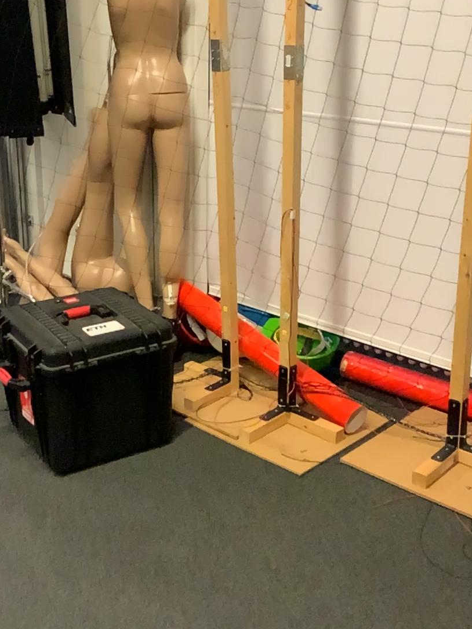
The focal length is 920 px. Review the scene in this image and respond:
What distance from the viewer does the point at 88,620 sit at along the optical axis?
2.24m

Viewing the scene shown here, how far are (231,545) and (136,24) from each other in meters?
1.85

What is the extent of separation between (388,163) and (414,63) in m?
0.34

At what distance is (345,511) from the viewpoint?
2698 millimetres

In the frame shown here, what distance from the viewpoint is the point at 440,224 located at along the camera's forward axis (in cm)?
307

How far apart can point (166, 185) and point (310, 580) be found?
1.64 m

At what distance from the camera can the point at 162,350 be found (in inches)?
115

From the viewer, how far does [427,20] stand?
2886mm

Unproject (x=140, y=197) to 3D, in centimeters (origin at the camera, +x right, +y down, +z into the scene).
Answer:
(-37, -45, 352)

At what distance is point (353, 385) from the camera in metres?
3.30

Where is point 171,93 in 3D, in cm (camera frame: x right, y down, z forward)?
(-24, -81, 334)

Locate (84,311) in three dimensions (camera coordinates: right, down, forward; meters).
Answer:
(-0.49, -0.01, 2.93)

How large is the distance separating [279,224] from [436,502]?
3.03 feet

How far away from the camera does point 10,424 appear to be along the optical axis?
10.2 feet

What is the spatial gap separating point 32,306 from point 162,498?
2.59 feet

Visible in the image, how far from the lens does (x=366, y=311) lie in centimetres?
334

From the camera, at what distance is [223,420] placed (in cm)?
318
